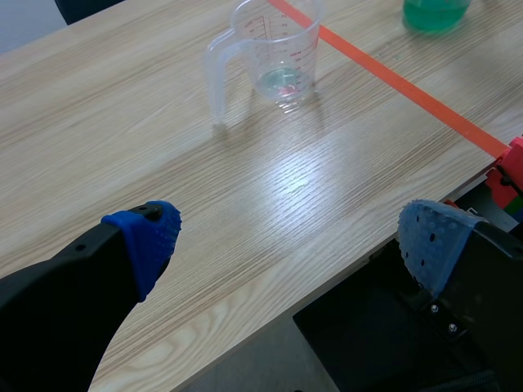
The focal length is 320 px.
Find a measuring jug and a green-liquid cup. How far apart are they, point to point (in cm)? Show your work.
Measuring jug: pixel (276, 46), depth ≈ 30.2 cm
Green-liquid cup: pixel (426, 15), depth ≈ 38.7 cm
Gap across the image ≈ 20.2 cm
Depth gap = 38.7 - 30.2 = 8.5 cm
Total distance = √(gap across the image² + depth gap²) = √(20.2² + 8.5²) = 21.9 cm
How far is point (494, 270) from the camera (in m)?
0.081
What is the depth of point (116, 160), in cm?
36.3
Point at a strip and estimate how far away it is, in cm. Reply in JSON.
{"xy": [426, 101], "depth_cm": 34.4}
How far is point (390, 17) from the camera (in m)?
0.428
